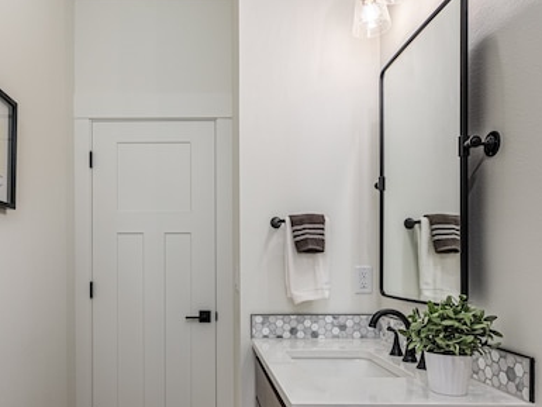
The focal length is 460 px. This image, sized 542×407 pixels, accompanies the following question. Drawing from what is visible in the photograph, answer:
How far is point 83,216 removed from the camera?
2.54m

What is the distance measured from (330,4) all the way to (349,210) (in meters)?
0.92

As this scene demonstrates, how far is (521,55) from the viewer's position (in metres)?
1.30

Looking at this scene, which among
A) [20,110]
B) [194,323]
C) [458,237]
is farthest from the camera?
[194,323]

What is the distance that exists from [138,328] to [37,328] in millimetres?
741

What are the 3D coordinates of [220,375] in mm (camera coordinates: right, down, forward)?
(-293, 993, 2564)

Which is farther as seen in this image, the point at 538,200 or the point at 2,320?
the point at 2,320

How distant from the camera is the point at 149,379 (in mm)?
2516

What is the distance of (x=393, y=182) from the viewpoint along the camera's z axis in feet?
6.50

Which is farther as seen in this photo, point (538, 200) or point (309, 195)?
point (309, 195)

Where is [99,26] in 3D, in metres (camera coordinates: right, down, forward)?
(-1.01, -1.02, 2.69)

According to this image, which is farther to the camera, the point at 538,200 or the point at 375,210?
the point at 375,210

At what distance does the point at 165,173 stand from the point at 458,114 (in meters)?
1.64

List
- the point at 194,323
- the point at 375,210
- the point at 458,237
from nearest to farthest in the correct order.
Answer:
the point at 458,237 < the point at 375,210 < the point at 194,323

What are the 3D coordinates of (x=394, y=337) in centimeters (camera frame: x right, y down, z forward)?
(45, 50, 175)

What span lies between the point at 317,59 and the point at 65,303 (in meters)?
1.72

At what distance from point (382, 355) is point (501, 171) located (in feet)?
2.59

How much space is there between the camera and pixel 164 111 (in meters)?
2.67

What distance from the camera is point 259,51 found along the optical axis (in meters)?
2.14

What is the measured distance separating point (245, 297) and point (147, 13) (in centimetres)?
179

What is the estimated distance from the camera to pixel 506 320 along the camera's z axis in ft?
4.25

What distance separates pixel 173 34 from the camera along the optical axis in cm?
274

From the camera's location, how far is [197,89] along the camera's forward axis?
8.92 feet
